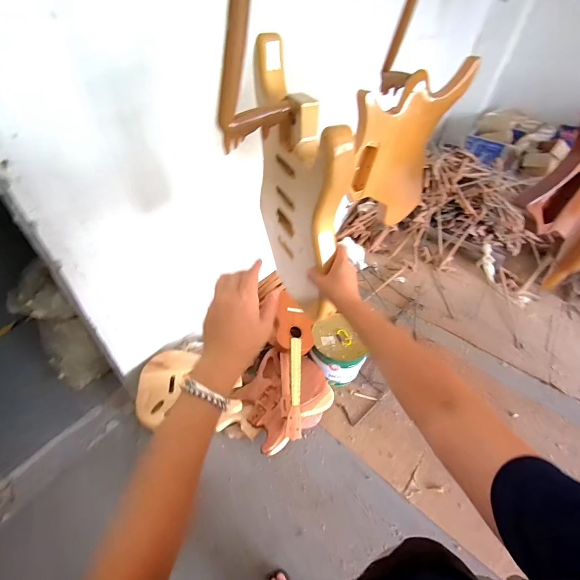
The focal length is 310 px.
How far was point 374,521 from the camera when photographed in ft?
3.878

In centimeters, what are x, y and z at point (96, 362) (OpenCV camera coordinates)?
(-93.7, 35.2, 151.7)

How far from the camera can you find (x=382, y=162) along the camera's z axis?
31.65 inches

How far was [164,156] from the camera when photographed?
3.094 feet

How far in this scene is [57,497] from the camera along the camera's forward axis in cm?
132.8

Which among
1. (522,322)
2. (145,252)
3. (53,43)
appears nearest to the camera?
(53,43)

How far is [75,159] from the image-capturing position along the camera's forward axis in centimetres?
78.2

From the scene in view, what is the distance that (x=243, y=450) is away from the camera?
135.1 centimetres

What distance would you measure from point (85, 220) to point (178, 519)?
83.9 cm

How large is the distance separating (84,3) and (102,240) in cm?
54.2

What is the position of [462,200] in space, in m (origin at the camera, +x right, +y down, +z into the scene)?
(1.282, -0.666, 2.329)

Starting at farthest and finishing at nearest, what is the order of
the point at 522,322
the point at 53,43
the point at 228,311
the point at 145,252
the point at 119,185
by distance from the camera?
the point at 522,322
the point at 145,252
the point at 119,185
the point at 53,43
the point at 228,311

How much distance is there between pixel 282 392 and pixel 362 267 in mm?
1154

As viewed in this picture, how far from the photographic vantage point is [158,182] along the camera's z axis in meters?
0.975

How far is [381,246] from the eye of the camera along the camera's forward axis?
2408 millimetres

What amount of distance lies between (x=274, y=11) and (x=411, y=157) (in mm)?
827

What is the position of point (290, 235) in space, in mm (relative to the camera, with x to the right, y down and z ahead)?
(1, -108, 617)

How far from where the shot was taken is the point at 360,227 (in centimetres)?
243.5

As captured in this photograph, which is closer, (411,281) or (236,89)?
(236,89)

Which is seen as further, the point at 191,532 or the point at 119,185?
the point at 191,532

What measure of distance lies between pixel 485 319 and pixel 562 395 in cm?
52.7

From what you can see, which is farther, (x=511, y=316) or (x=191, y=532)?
(x=511, y=316)

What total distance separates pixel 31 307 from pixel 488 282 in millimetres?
2576
